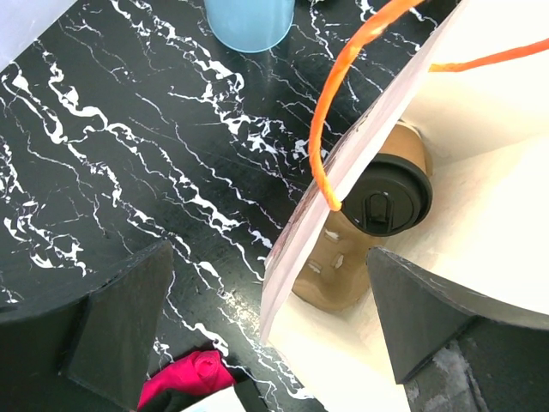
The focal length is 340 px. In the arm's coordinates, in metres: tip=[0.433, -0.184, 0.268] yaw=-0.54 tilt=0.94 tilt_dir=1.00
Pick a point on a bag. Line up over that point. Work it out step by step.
Bag: pixel (481, 119)
Where the gripper would land: (263, 240)
Error right in the picture: about 0.176 m
Error up in the picture: about 0.105 m
Picture right, in the arm's axes = (cos(yaw), sin(yaw)) = (cos(-0.54), sin(-0.54)) = (0.858, -0.514)
Picture up, in the arm's axes = (-sin(yaw), cos(yaw)) = (0.514, 0.858)
Move = error right * picture right + error up * picture up = 0.176 * (0.858, -0.514) + 0.105 * (0.514, 0.858) = (0.205, 0.000) m
New position = tip + move = (0.433, -0.184) + (0.205, 0.000) = (0.638, -0.184) m
Distance to move = sqrt(0.205^2 + 0.000^2) = 0.205 m
Lined up already (within 0.02 m)? 0.205 >= 0.02, so no
